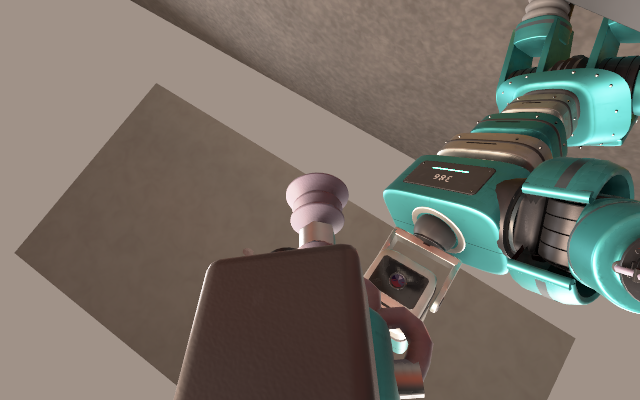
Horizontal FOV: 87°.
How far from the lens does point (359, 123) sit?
10.743ft

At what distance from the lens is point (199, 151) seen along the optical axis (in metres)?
6.654

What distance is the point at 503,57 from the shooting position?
5.600 feet

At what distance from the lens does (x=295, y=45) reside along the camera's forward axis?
273.0 cm

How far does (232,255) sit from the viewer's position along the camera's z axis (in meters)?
6.106

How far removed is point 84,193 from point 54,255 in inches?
48.87

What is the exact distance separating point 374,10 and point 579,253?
6.373 feet

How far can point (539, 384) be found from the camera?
5316 mm

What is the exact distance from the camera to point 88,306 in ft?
19.784

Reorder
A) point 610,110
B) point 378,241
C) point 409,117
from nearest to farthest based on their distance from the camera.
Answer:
point 610,110, point 409,117, point 378,241

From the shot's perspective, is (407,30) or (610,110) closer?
(610,110)

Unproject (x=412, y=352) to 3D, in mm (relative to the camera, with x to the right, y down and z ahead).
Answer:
(23, 39, 86)

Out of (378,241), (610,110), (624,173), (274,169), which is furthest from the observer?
(274,169)

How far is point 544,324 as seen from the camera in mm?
5525

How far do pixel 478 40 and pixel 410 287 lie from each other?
5.520 ft

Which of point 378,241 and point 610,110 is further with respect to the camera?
point 378,241

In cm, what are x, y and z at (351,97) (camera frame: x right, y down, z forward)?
(27.2, -88.3, 293.2)

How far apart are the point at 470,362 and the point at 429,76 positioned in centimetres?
503.6

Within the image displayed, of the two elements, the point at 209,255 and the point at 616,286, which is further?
the point at 209,255

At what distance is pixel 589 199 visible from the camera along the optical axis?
0.368 metres

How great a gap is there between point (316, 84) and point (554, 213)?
2892mm

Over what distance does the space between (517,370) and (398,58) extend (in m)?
5.497

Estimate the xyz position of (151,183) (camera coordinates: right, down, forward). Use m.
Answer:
(-3.243, -0.318, 6.546)
